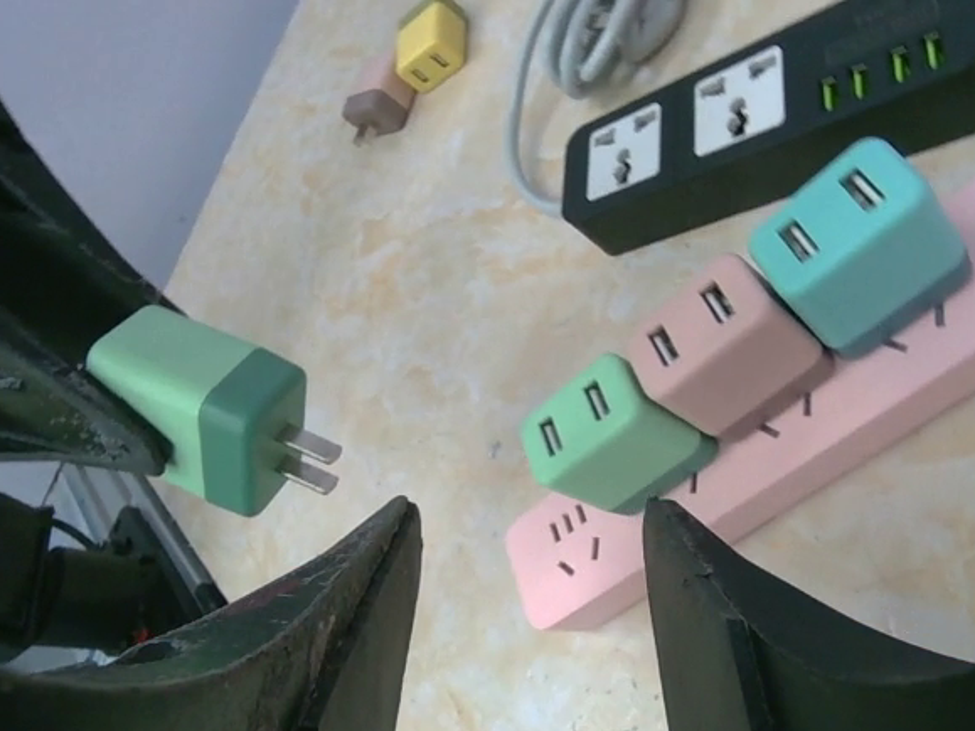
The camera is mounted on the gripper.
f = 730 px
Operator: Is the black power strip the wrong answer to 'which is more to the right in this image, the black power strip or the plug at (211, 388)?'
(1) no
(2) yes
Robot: (1)
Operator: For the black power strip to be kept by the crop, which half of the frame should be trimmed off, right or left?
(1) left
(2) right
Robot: (1)
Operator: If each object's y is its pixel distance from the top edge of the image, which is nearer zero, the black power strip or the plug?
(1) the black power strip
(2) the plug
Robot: (1)
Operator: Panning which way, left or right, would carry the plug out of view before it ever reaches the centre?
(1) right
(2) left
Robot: (1)
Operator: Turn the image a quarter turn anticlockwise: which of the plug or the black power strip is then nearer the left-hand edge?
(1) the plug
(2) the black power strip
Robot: (2)
